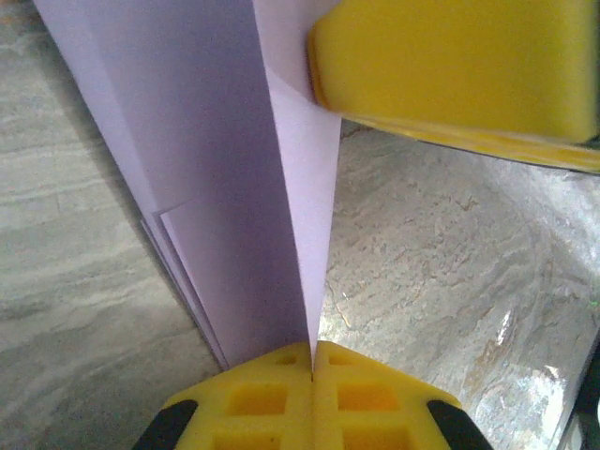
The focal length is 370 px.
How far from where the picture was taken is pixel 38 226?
0.205 ft

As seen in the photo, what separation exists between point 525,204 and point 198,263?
0.170m

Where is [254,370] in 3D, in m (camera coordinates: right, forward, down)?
(-0.010, 0.075, 0.030)

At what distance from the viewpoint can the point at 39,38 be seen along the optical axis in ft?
0.207

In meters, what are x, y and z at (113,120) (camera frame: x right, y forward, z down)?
(-0.035, 0.066, -0.019)

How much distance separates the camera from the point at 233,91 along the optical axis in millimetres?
72

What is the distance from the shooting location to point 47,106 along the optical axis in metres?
0.064

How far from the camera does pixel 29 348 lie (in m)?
0.061

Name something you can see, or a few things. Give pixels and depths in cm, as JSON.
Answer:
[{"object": "folded lilac paper", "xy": [235, 187], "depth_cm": 7.7}]

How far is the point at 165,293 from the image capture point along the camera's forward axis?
0.075m

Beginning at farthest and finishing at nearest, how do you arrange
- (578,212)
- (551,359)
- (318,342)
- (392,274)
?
(578,212) > (551,359) > (392,274) > (318,342)

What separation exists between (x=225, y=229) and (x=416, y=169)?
0.077 meters

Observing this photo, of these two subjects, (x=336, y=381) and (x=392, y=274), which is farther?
(x=392, y=274)

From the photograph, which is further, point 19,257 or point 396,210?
point 396,210

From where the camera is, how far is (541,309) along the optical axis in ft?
0.629

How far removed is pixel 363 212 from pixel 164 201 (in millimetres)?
60

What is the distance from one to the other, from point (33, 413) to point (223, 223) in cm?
4.6

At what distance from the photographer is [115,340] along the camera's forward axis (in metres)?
0.069
